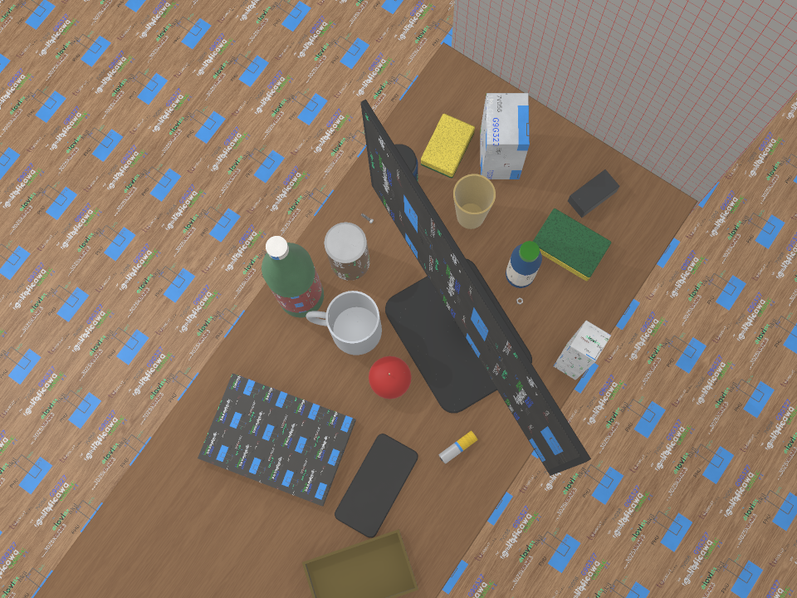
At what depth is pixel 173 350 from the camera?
2.554 meters

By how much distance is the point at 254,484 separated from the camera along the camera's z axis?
1613mm

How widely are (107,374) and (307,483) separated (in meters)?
1.124

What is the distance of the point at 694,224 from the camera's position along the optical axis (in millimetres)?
2601

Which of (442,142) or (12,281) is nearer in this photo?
(442,142)

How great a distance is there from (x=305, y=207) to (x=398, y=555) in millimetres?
1251

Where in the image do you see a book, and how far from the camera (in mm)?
(277,439), 1607 mm

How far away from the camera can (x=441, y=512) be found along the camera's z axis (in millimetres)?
1598

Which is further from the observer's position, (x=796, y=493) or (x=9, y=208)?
(x=9, y=208)

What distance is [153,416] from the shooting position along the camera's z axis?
8.262 feet

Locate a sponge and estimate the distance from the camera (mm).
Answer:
[447, 145], 1703 mm

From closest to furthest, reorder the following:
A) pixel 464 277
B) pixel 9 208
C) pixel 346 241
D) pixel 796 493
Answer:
1. pixel 464 277
2. pixel 346 241
3. pixel 796 493
4. pixel 9 208

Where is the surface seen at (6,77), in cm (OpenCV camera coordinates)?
(-105.7, -59.6, 272.6)

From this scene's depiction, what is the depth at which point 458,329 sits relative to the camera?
1.652 metres

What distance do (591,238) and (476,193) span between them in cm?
20.2

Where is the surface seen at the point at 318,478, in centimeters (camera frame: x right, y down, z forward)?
(-12.6, 28.3, 159.3)

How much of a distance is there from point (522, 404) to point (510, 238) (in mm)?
385

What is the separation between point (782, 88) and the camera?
1.364m

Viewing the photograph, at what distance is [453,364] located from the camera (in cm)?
163.9
